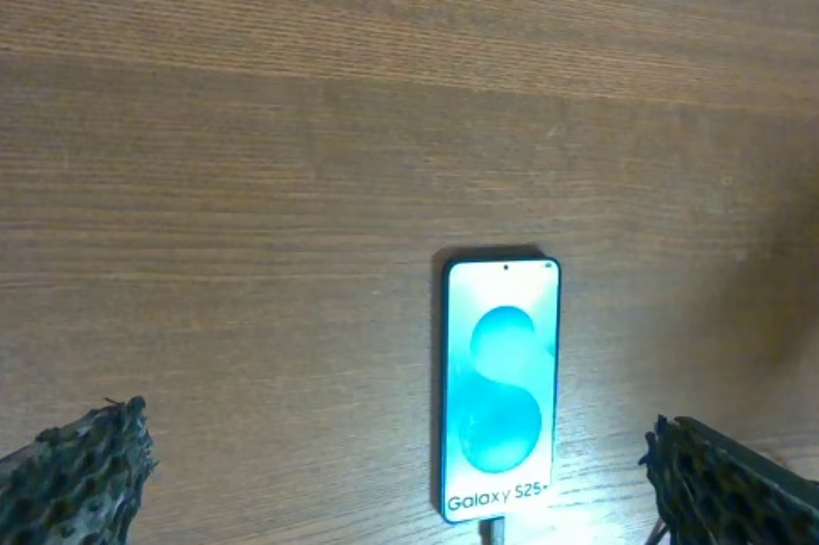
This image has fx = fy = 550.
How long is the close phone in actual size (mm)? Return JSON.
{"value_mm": 156}
